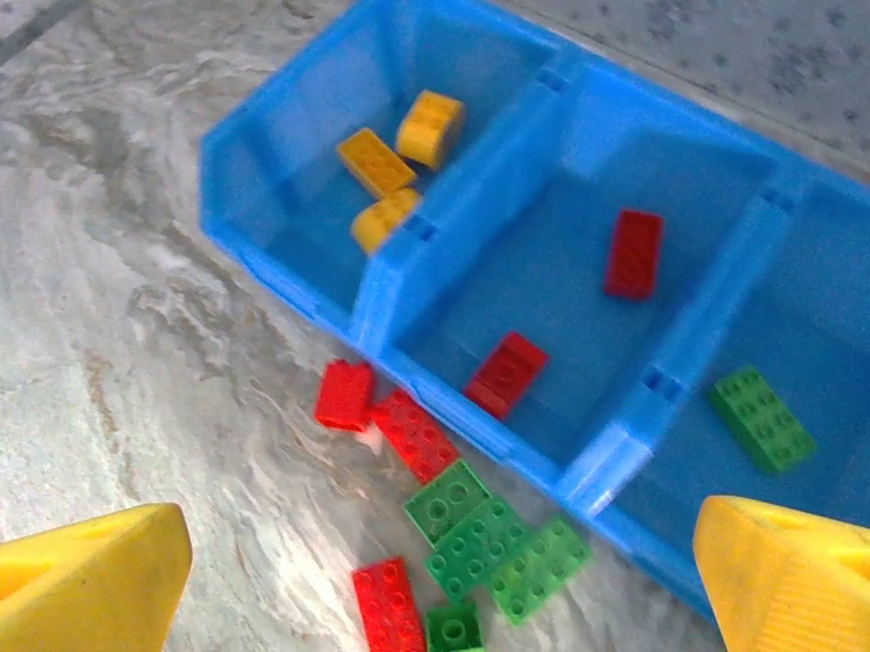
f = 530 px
A box must be placed so both the small red plastic brick @ column 635, row 250 and the red lego @ column 499, row 383 are to its left in the image. Which one should it sit just beside, the red lego @ column 499, row 383 or the small red plastic brick @ column 635, row 250?
A) the small red plastic brick B) the red lego
-> A) the small red plastic brick
If you swept your eyes down from the top edge of the picture, which of the yellow lego @ column 430, row 128 or the red lego @ column 499, row 383 would you come to first?
A) the red lego B) the yellow lego
-> B) the yellow lego
Starting at the small red plastic brick @ column 635, row 250 and applying the offset to the yellow lego @ column 430, row 128 twice, on which side of the yellow lego @ column 430, row 128 do you land, left or right?
A) right B) left
-> B) left
When the red lego @ column 499, row 383 is pulled away from the green brick @ column 759, row 420, which side of the red lego @ column 499, row 383 goes last, left or right?
A) left B) right
-> B) right
Scanning sideways across the image, starting from which edge, right or left, would the green brick @ column 759, row 420 turn up later?
A) right B) left
-> B) left
